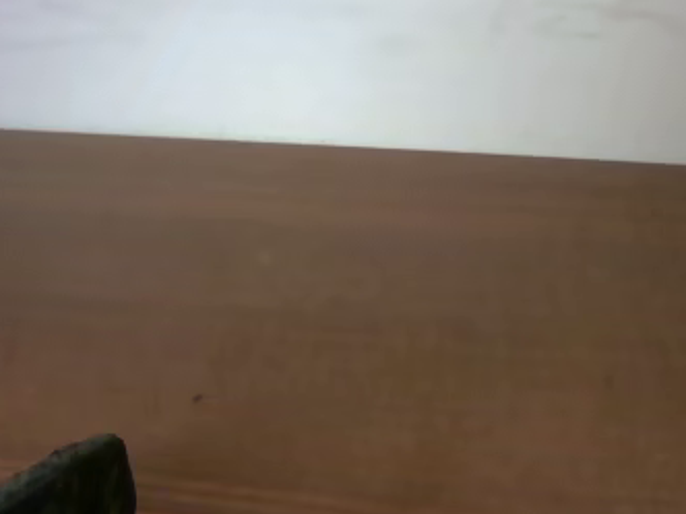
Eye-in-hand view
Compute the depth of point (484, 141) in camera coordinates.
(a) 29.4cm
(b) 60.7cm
(b)

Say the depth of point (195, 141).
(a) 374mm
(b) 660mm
(b)

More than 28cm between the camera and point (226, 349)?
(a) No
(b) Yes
(b)

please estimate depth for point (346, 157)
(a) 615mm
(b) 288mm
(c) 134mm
(a)

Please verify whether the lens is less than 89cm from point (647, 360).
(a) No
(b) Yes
(b)

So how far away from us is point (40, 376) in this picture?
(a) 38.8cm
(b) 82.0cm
(a)

